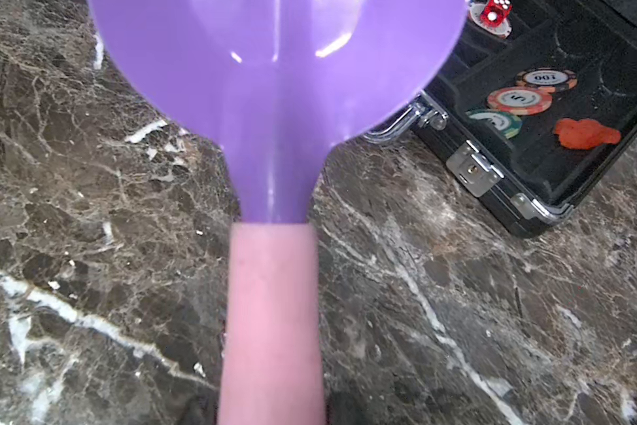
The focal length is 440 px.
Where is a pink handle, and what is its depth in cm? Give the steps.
Pixel: (273, 335)
Opposite edges: (221, 382), (322, 382)
Size in pixels = 322 - 221 = 101 px
True size: about 1.7 cm
Distance from the camera = focal length * true size / size in pixels = 440 * 1.7 / 101 = 7.4 cm
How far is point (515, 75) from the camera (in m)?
0.345
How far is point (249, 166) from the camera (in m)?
0.082
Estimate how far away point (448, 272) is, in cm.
25.4
